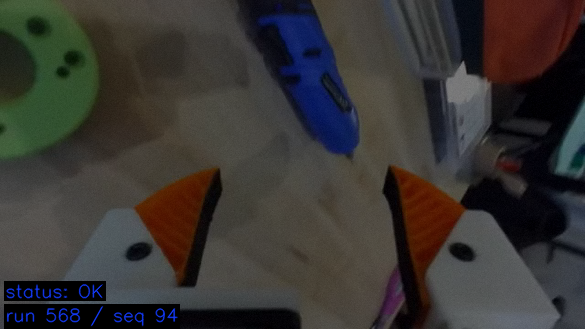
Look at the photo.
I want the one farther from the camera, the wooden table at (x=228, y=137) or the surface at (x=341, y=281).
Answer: the surface at (x=341, y=281)
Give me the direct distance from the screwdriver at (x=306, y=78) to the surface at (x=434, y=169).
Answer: 382 mm
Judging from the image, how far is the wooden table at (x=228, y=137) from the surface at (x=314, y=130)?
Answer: 79 mm
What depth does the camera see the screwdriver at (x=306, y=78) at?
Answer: 254 mm
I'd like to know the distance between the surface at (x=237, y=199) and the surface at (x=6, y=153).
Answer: 161 mm
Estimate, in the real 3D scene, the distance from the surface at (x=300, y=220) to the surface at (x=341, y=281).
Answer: 147 mm
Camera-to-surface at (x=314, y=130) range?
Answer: 301 mm
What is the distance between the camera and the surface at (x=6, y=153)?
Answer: 159 mm
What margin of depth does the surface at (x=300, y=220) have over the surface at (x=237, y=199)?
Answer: 66 mm
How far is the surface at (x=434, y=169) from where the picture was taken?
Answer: 555 mm
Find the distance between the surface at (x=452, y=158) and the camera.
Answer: 518 mm
